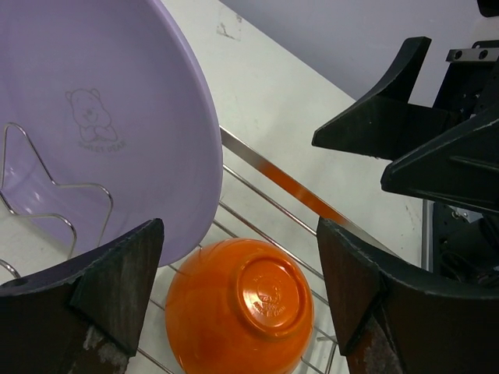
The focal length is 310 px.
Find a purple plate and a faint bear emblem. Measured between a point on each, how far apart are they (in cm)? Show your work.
Purple plate: pixel (103, 83), depth ≈ 16.3 cm
Faint bear emblem: pixel (90, 114), depth ≈ 18.0 cm
Gap in the image plane ≈ 2.0 cm
Depth gap = 18.0 − 16.3 = 1.7 cm
Straight-line distance = √(gap in the image plane² + depth gap²) = √(2.0² + 1.7²) = 2.6 cm
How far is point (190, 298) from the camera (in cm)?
20.2
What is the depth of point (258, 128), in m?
0.42
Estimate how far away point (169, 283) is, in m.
0.26
